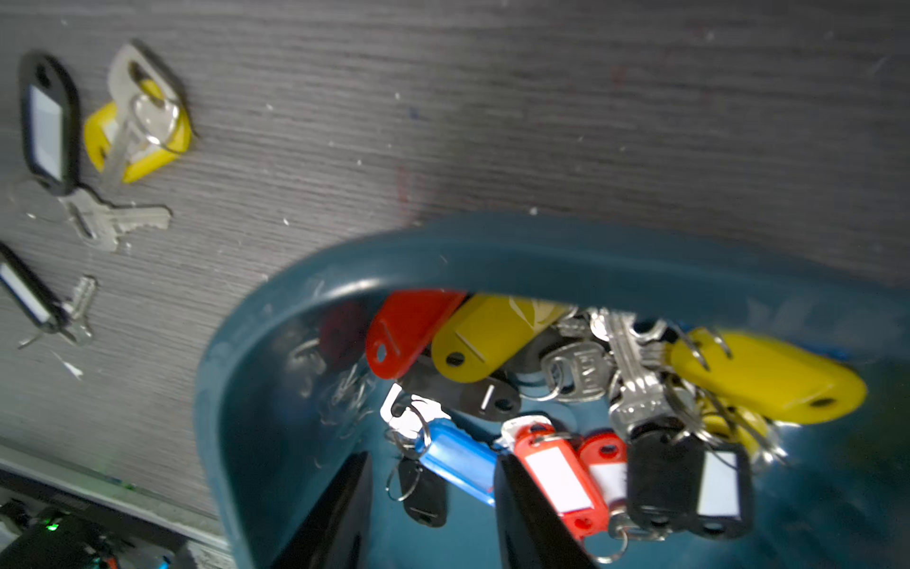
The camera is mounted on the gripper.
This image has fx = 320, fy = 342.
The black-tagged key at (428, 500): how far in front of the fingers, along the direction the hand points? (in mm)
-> 22 millimetres
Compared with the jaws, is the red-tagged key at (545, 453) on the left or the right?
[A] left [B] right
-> [B] right
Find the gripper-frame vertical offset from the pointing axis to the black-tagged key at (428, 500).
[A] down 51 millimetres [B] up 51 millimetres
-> [A] down 51 millimetres
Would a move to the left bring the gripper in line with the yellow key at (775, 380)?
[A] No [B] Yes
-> [A] No
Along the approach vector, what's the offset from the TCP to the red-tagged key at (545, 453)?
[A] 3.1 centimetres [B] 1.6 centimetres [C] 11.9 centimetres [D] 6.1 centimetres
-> [B] 1.6 centimetres
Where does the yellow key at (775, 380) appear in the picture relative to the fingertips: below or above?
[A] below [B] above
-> [B] above
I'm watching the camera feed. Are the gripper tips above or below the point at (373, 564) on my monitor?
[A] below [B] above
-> [B] above
